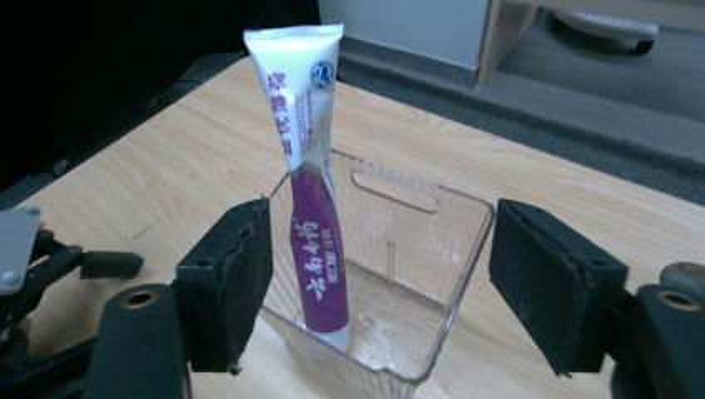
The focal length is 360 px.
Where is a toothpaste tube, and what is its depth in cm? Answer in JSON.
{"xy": [291, 52], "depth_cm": 16.3}
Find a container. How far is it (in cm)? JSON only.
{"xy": [414, 225], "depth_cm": 21.3}
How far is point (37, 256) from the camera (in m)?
0.265
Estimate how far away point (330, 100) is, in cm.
17.8
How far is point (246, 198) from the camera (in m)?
0.344
